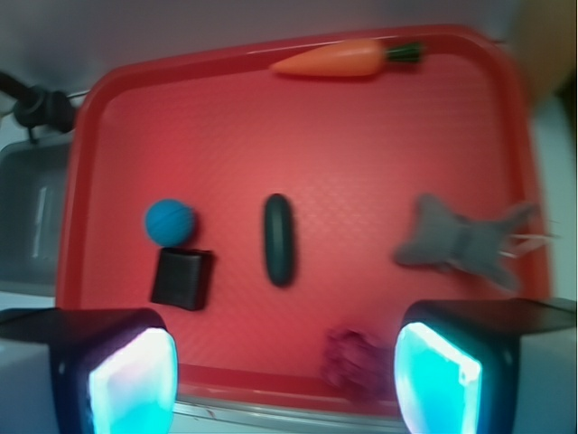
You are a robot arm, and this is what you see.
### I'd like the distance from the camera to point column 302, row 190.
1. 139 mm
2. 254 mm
2.

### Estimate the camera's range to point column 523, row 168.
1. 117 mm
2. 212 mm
2.

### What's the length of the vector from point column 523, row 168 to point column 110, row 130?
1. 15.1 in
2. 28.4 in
1.

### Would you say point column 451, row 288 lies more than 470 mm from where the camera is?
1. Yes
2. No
2.

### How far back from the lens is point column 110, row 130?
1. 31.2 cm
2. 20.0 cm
1.

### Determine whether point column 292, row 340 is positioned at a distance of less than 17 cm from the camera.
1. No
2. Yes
1.

